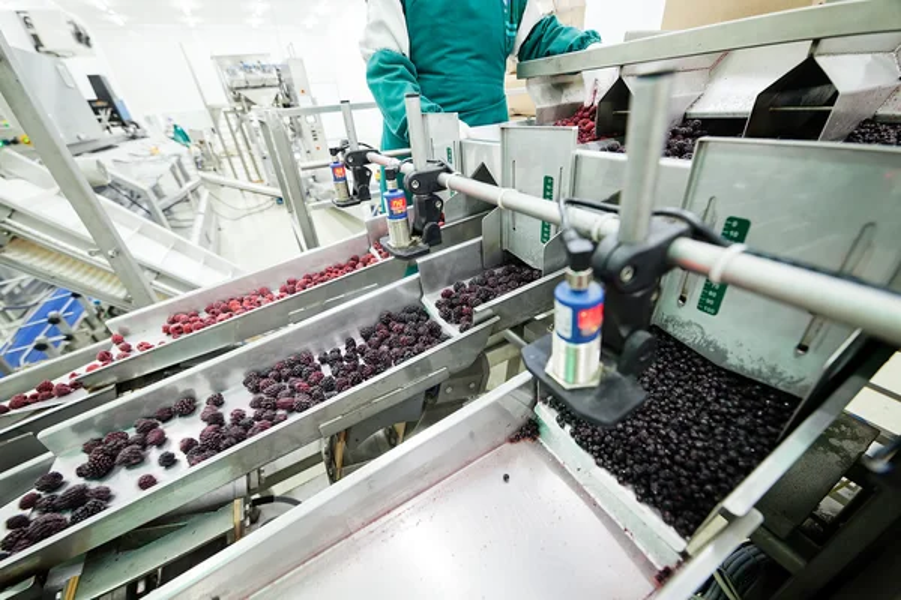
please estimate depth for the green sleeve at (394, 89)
97.3 cm
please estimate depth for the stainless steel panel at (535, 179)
82.6 cm
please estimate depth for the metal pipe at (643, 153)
30.7 cm
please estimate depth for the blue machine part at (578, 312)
33.1 cm
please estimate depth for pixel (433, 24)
108.7 cm
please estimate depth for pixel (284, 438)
68.9 cm
